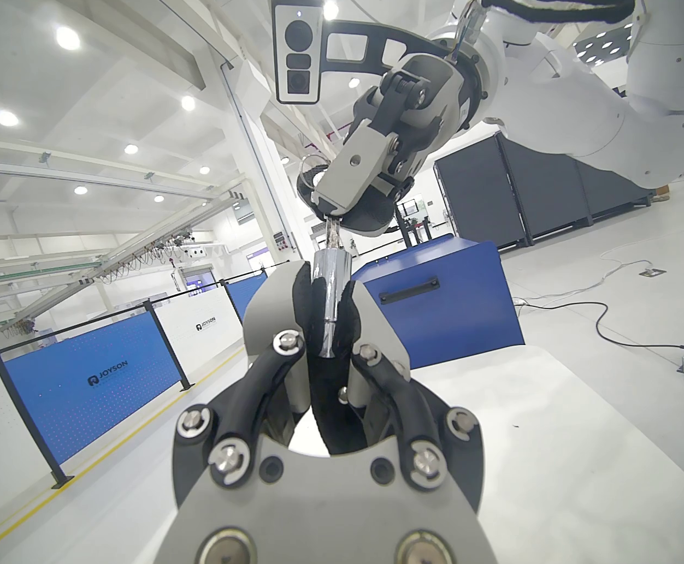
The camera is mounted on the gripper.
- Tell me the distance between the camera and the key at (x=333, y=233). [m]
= 0.14
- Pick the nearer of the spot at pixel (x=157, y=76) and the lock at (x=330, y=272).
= lock at (x=330, y=272)
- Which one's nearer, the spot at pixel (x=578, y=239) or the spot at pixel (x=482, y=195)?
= spot at pixel (x=578, y=239)
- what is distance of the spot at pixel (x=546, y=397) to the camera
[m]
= 0.37
